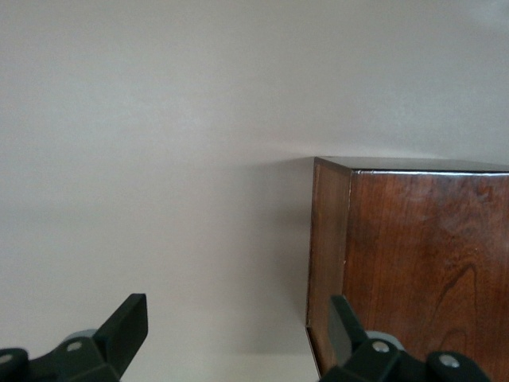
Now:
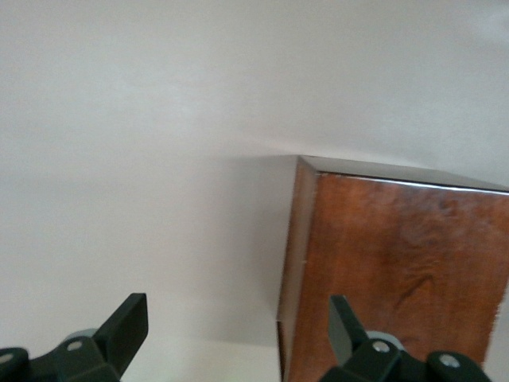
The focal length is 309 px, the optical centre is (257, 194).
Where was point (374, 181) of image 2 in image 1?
[408, 173]
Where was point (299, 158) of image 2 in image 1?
[317, 160]
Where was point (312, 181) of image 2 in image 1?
[343, 180]
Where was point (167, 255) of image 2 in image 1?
[189, 271]
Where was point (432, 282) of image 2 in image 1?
[474, 270]
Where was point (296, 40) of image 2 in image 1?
[303, 42]
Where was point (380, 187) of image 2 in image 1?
[415, 179]
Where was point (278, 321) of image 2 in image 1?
[308, 327]
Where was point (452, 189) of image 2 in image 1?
[486, 174]
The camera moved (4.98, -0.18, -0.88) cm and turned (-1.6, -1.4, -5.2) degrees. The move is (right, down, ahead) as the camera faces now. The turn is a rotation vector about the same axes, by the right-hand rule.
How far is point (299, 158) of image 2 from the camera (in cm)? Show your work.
Match in image 1: (317, 160)
Lens distortion: small
Without the rotation = (317, 160) rotated by (1.6, 1.4, 5.2) degrees = (328, 157)
Disparity in x = 328 - 299 = 29 px
Pixels from centre = 328 - 257 = 71 px
Depth = (focal length * move right - pixels from centre * move ahead) / disparity = (309 * 4.98 - 71 * (-0.88)) / 29 = (1538.82 - (-62.48)) / 29 = 1601.3 / 29 = 55.2 cm
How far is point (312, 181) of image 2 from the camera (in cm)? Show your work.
Match in image 1: (343, 180)
Lens distortion: small
Without the rotation = (343, 180) rotated by (1.6, 1.4, 5.2) degrees = (353, 179)
Disparity in x = 353 - 312 = 41 px
Pixels from centre = 353 - 257 = 96 px
Depth = (focal length * move right - pixels from centre * move ahead) / disparity = (309 * 4.98 - 96 * (-0.88)) / 41 = (1538.82 - (-84.48)) / 41 = 1623.3 / 41 = 39.6 cm
